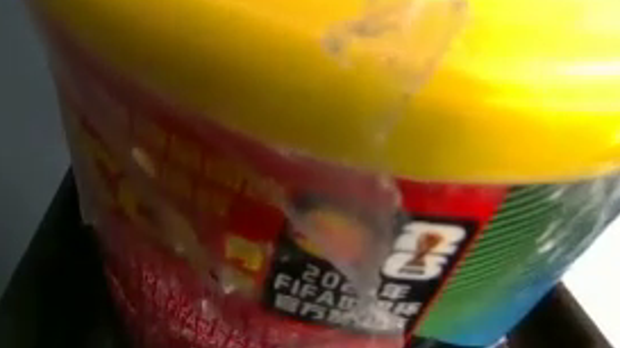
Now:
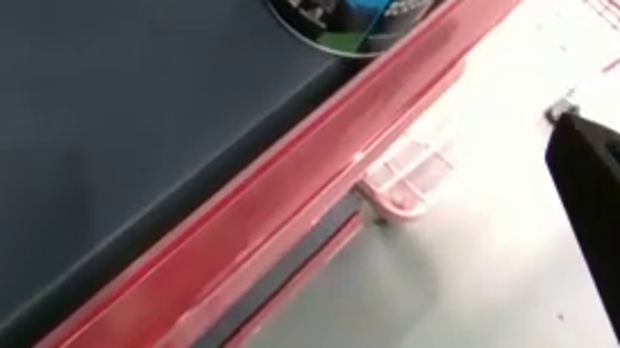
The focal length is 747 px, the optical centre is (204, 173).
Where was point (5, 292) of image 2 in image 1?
out of view
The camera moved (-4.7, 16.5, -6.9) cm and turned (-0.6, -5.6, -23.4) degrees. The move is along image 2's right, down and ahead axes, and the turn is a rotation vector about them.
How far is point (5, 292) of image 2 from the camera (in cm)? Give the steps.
Match in image 1: out of view, so can't triangulate
Depth by eye: about 21.5 cm
